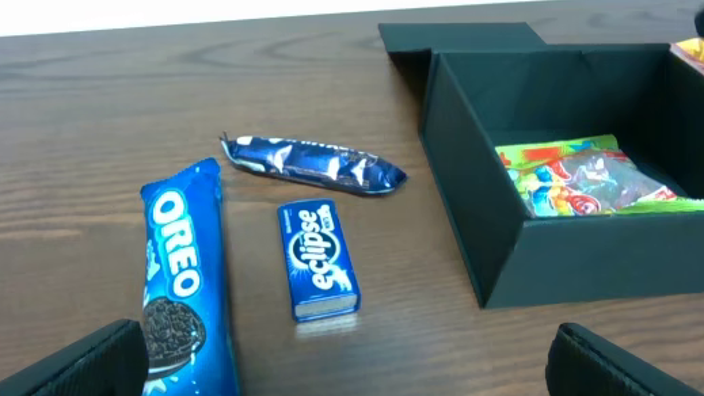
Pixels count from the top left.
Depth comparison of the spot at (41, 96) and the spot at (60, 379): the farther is the spot at (41, 96).
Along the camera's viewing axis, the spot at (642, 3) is 667 millimetres out.
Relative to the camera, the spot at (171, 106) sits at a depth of 415 millimetres.
